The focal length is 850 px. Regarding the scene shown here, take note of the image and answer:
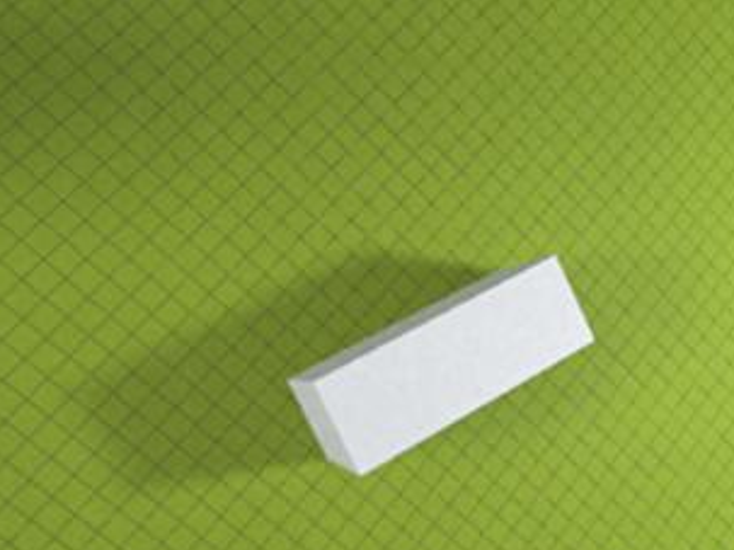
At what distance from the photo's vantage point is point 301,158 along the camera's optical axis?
0.473 metres

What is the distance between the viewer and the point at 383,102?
48.8cm

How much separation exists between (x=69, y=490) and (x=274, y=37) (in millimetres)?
256

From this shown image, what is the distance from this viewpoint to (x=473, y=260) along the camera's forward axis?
1.615ft

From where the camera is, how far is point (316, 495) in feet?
1.499

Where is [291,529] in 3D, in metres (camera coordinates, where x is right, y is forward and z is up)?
(-0.039, 0.452, -0.135)

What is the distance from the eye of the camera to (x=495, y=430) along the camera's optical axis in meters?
0.485

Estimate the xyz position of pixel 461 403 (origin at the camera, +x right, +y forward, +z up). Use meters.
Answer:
(0.046, 0.405, -0.062)

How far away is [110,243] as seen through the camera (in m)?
0.445

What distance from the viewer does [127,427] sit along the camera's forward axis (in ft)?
1.437

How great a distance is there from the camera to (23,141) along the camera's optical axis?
1.445ft
